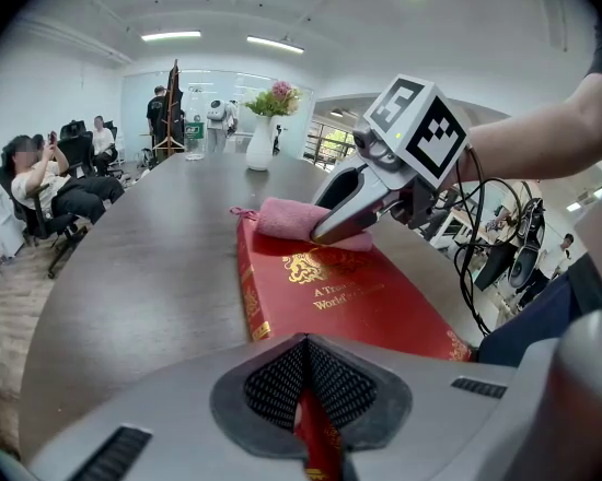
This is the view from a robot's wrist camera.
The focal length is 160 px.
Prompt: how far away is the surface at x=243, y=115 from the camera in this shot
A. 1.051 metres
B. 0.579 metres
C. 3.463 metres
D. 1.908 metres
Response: C. 3.463 metres

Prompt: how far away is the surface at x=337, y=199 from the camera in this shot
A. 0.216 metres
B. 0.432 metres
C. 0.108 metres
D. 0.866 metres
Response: A. 0.216 metres

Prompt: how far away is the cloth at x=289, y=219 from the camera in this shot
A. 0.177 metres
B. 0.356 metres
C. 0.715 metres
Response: A. 0.177 metres

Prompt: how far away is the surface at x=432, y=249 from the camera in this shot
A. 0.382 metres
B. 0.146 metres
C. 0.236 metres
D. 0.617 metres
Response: A. 0.382 metres

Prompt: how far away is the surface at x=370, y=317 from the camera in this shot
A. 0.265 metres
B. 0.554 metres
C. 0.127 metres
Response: C. 0.127 metres

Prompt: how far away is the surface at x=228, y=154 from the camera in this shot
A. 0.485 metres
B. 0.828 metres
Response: B. 0.828 metres

